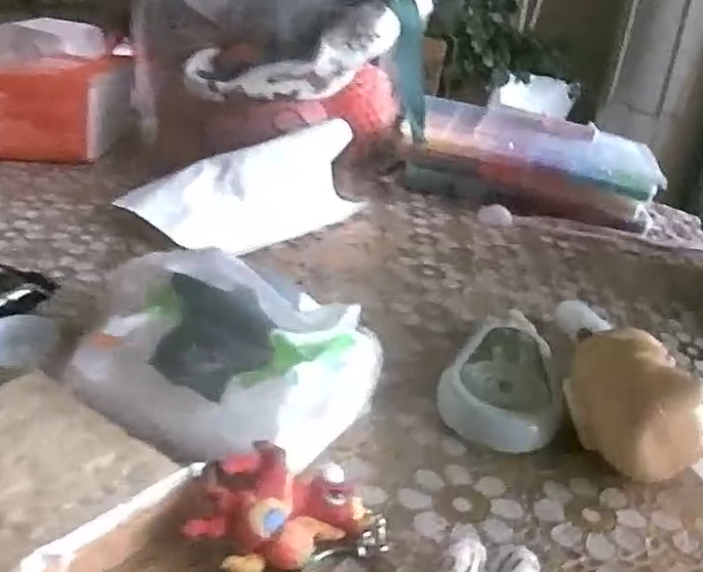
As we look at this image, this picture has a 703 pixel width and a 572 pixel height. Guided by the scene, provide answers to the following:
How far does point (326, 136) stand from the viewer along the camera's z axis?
44.3cm

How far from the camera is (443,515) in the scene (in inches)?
9.34

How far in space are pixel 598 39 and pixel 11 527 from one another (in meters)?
1.79

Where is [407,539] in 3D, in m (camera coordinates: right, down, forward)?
(0.018, 0.082, 0.225)

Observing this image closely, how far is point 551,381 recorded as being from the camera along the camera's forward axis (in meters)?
0.29

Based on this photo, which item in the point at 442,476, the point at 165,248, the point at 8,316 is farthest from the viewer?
the point at 165,248

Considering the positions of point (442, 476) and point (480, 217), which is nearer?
point (442, 476)

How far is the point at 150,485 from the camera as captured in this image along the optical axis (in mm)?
202

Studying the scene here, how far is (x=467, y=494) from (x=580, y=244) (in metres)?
0.28

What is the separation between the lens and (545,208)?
516 mm

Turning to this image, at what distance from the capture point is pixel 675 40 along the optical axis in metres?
1.47

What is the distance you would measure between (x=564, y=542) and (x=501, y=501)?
0.03m

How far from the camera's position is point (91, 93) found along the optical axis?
484 millimetres

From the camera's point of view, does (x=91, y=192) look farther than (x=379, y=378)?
Yes

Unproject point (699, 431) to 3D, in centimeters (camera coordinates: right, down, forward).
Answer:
(12.9, 5.0, 24.3)

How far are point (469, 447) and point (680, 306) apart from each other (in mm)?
226

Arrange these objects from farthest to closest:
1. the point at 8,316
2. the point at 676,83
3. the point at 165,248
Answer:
the point at 676,83 > the point at 165,248 > the point at 8,316

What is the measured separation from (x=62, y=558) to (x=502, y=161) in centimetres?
41.6

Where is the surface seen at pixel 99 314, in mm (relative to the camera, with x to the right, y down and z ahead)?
(-100, 9, 279)

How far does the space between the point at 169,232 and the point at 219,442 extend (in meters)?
0.20

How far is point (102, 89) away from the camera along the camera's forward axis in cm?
49.7

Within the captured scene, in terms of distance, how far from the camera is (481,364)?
0.30 metres

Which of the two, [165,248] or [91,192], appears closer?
[165,248]
